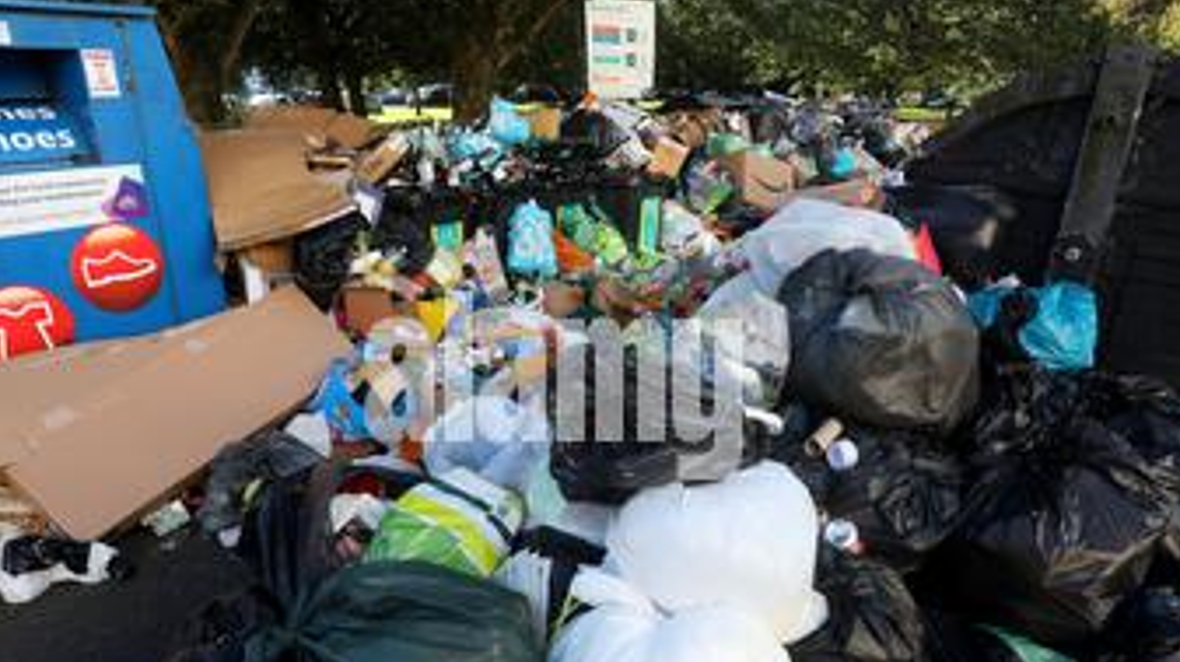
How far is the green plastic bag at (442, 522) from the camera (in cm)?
194.0
